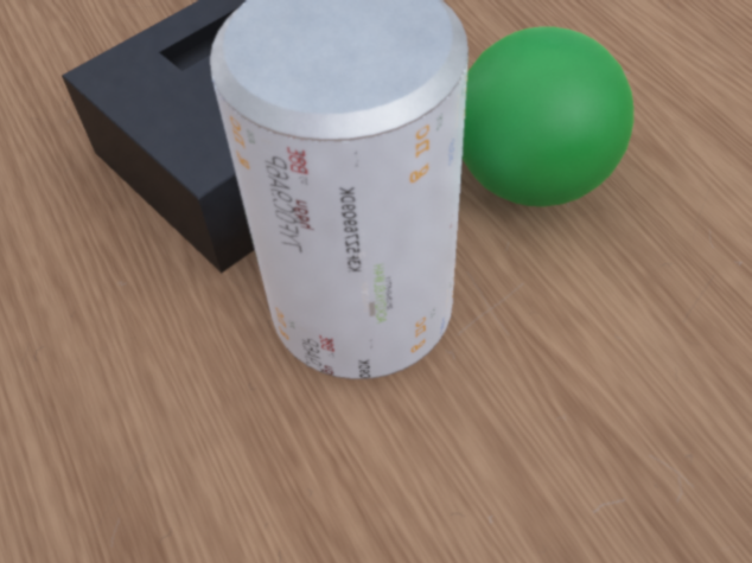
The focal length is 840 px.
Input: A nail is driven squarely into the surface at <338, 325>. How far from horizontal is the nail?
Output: 0 deg
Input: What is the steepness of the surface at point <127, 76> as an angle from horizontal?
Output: 0 deg
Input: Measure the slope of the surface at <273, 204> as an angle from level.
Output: 90 deg
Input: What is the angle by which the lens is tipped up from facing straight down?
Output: 36 deg
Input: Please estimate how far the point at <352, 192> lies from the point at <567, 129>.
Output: 10.8 cm
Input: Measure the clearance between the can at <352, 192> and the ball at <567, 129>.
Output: 2.6 cm
